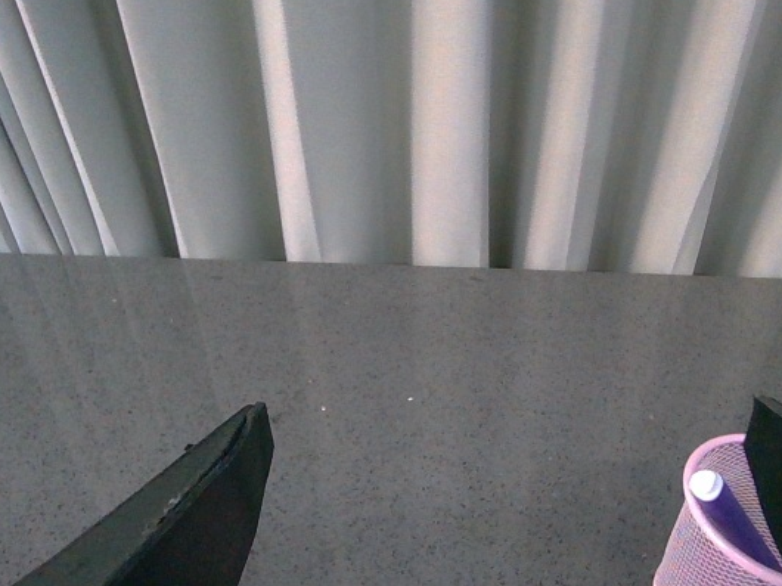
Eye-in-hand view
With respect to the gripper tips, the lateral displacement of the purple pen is 11.4 centimetres right.
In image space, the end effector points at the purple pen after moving down.
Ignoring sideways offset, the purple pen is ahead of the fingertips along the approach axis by 10.7 centimetres.
